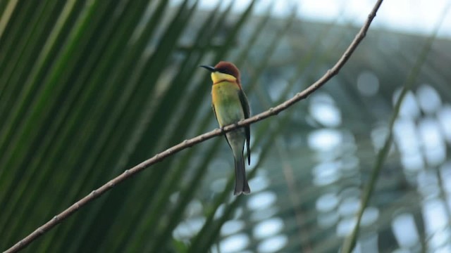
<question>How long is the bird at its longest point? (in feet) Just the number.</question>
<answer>0.6</answer>
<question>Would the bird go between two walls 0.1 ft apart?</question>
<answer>No</answer>
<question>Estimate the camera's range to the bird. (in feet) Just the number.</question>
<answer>6.1</answer>
